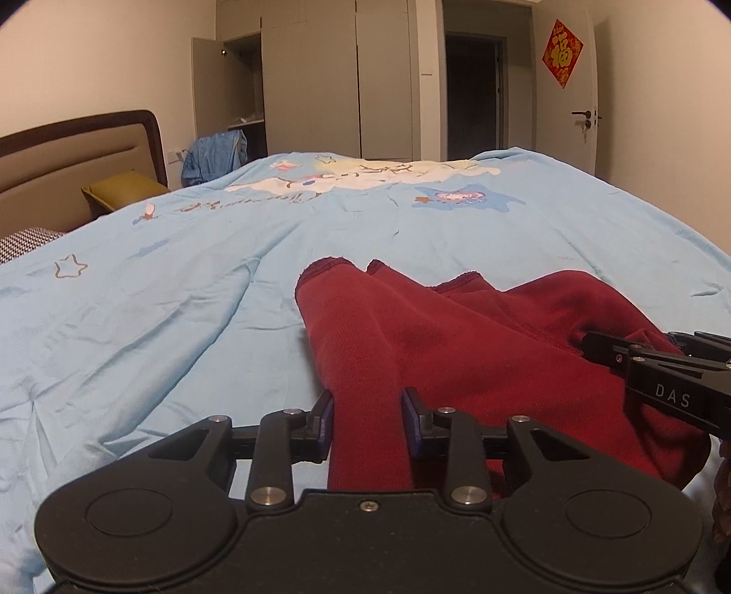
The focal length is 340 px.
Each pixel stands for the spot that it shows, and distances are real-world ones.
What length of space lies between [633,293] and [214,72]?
129.83 inches

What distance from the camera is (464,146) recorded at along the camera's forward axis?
3750mm

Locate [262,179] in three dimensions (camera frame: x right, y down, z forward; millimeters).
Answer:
(-409, -493, 1166)

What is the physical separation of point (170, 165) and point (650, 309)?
2740mm

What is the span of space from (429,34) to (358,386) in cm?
294.9

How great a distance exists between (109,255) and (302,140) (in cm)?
243.6

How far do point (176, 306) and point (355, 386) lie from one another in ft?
0.856

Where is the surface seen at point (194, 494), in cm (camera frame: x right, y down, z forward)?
(-3.7, 3.8, 5.7)

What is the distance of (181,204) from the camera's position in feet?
2.808

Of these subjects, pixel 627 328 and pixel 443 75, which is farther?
pixel 443 75

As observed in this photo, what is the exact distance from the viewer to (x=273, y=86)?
91.62 inches

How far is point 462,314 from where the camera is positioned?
21.7cm

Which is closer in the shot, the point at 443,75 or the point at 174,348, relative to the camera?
the point at 174,348

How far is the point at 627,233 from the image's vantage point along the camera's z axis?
1.637 ft

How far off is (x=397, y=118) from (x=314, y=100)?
0.704m

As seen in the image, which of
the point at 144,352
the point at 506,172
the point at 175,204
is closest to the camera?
the point at 144,352

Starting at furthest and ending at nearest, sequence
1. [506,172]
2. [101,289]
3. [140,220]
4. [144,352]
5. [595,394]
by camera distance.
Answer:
[506,172] → [140,220] → [101,289] → [144,352] → [595,394]

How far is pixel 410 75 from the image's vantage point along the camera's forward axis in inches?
87.44

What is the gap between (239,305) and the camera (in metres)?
0.342

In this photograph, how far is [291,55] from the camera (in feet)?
7.150

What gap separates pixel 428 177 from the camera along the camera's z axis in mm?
1014

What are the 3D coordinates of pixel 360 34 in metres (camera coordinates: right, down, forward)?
(-0.088, -2.221, 2.057)

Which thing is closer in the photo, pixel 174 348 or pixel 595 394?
pixel 595 394
